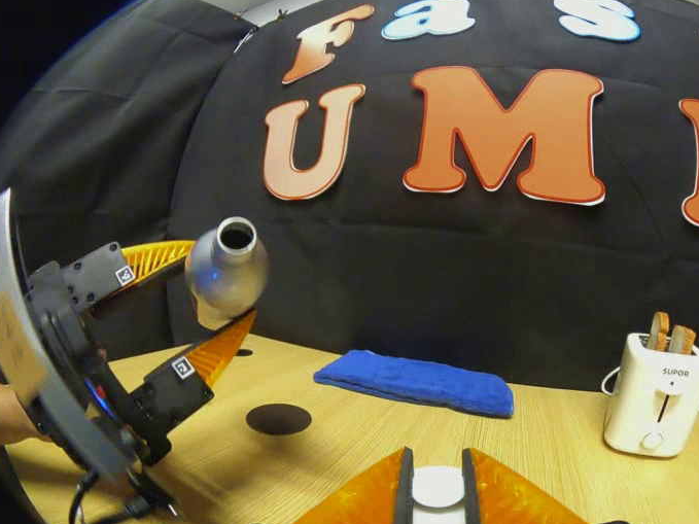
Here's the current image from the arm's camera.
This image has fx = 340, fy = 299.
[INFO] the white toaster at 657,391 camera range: 235 mm.
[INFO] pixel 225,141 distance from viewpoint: 996 mm.
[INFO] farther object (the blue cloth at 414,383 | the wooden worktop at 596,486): The blue cloth.
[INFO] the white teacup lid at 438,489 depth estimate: 94 mm.
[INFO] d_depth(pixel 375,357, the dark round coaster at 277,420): 247 mm.
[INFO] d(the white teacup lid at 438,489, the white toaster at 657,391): 371 mm.
